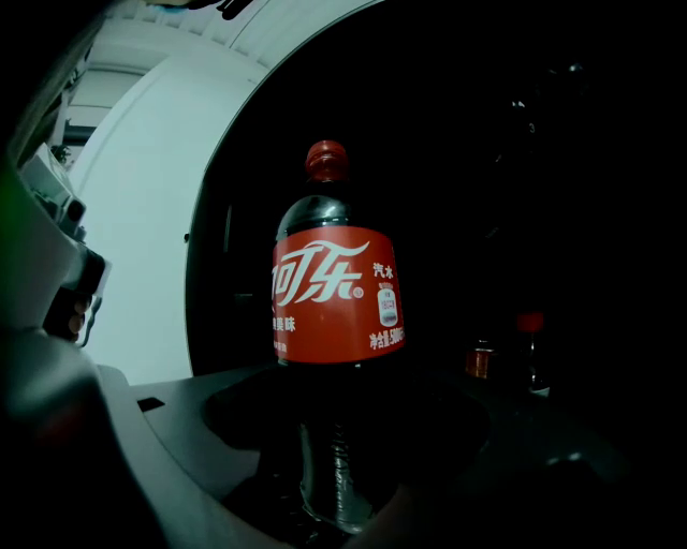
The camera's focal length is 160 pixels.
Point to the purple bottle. Not found.
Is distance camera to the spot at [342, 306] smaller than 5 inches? Yes.
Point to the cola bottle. [335, 295]
